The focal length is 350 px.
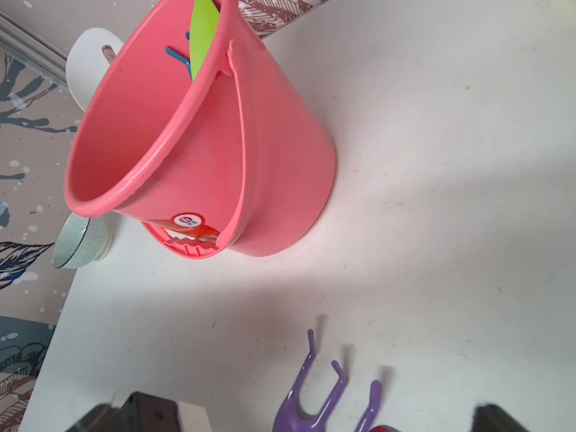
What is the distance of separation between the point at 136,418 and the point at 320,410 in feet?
0.513

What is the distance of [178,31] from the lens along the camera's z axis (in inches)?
13.59

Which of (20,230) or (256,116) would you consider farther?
(20,230)

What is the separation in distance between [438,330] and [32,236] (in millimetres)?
759

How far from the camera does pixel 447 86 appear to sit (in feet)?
1.051

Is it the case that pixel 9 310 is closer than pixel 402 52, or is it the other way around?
pixel 402 52

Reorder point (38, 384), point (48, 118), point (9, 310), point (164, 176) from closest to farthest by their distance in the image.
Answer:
point (164, 176), point (38, 384), point (9, 310), point (48, 118)

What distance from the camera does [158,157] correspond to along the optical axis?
21.4 centimetres

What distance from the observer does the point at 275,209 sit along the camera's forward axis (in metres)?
0.303

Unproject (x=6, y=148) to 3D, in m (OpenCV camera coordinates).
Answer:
(-0.536, -0.119, 0.692)

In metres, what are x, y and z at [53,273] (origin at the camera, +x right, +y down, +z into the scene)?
(-0.469, 0.108, 0.723)

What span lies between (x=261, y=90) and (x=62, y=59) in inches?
27.90

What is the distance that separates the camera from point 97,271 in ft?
2.064

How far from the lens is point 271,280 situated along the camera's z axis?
366mm

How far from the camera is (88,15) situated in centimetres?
66.1

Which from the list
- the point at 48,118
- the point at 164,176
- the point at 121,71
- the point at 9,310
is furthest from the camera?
the point at 48,118

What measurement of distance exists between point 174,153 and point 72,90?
17.52 inches

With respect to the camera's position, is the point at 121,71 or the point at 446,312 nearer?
the point at 446,312

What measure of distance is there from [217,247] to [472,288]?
193mm

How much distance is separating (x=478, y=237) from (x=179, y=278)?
1.173ft

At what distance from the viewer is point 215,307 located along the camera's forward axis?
0.404 metres

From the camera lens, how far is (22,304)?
2.231 feet

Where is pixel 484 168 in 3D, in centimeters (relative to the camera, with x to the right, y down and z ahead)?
(15.3, -3.5, 27.1)
